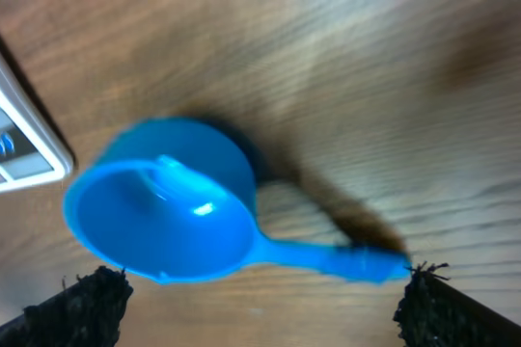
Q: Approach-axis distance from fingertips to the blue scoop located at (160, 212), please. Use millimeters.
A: 84 millimeters from the fingertips.
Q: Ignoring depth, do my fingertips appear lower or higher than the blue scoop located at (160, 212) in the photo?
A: In the photo, the fingertips appear lower than the blue scoop located at (160, 212).
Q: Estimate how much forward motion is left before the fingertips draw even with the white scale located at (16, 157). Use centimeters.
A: Something like 14.7 centimeters.
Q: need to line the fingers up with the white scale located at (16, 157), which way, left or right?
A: Looks like left.
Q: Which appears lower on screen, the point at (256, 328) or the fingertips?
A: The point at (256, 328) is lower in the image.
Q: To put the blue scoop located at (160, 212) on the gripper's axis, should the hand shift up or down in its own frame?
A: Move the gripper down.
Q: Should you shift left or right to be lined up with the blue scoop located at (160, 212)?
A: Easy: left.
